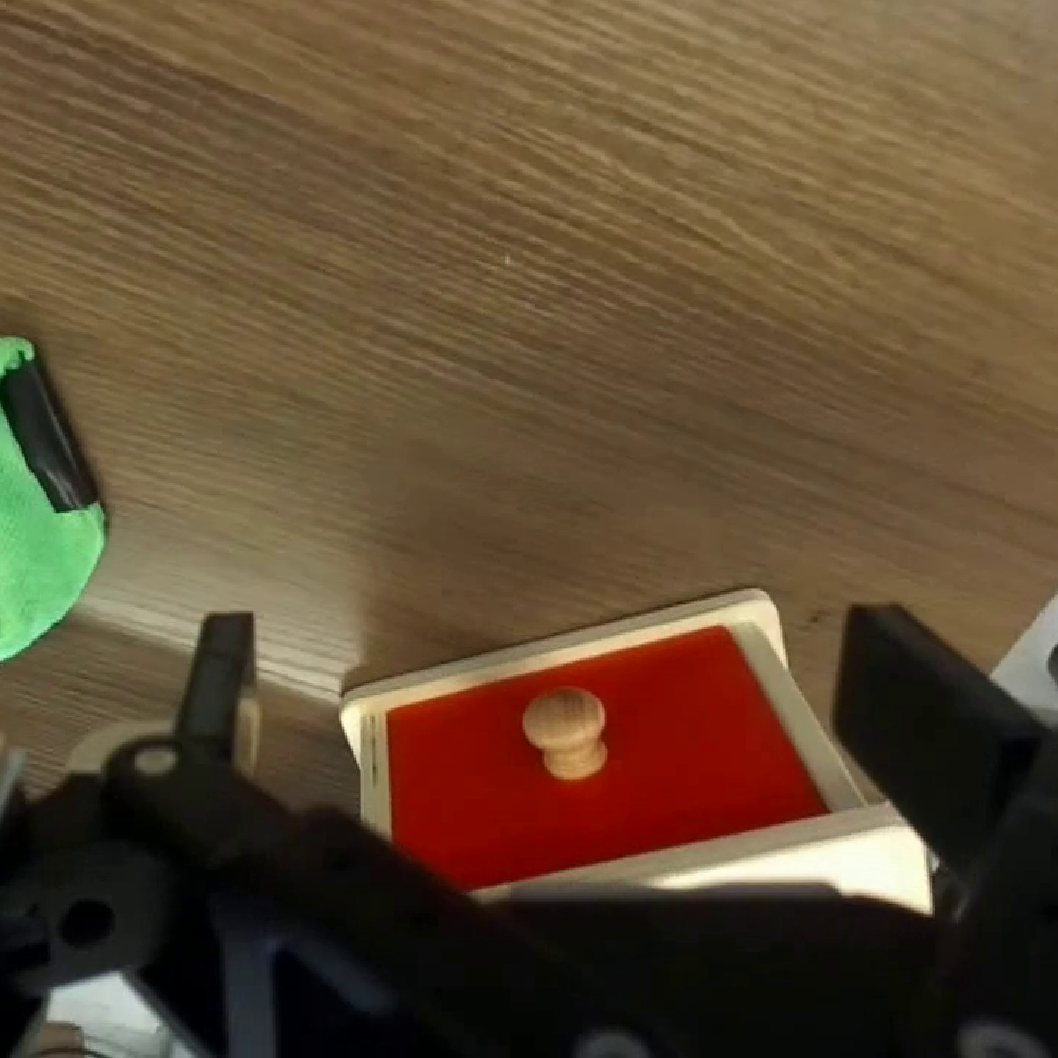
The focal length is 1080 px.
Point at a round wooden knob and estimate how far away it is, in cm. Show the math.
Location: (563, 722)
Opposite edges: (562, 688), (565, 779)
Span in the image = √((565 − 562)² + (779 − 688)²) = 91 px
Real span ≈ 2.6 cm
Depth = focal length × real span ÷ span in the image = 1080 × 2.6 ÷ 91 = 30.9 cm
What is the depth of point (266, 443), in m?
0.338
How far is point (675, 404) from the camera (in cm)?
32.8
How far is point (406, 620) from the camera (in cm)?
36.8
